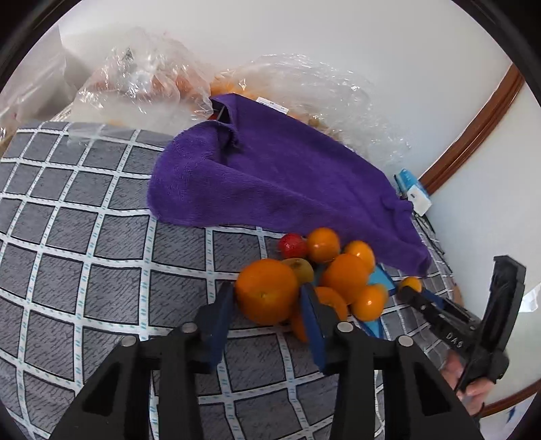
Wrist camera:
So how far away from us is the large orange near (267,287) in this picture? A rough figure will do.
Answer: 0.10 m
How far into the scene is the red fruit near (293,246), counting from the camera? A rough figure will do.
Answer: 0.15 m
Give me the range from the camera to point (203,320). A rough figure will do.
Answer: 0.08 m
